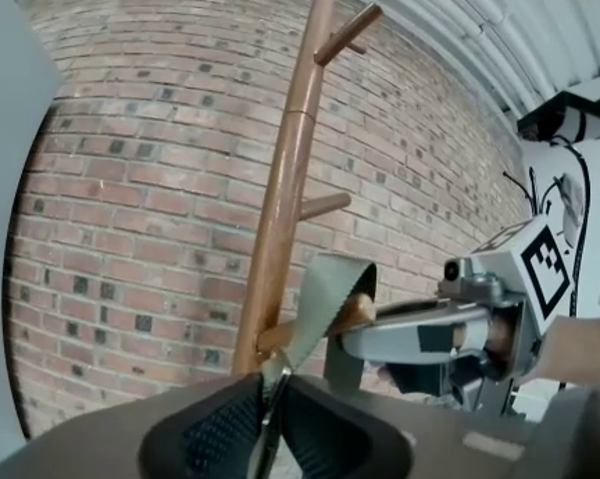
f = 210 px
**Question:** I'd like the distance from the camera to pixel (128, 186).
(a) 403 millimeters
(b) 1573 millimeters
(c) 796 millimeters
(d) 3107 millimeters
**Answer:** a

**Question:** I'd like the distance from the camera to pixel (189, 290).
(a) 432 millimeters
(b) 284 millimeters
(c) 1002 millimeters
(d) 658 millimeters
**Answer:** a

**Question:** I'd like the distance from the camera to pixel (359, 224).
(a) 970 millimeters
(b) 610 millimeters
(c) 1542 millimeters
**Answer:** b

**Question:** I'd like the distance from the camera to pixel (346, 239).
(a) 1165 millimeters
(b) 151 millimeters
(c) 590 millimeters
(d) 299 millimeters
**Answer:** c

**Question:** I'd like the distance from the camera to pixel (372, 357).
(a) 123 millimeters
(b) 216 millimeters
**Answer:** a

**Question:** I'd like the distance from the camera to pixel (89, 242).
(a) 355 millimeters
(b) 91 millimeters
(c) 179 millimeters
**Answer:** a

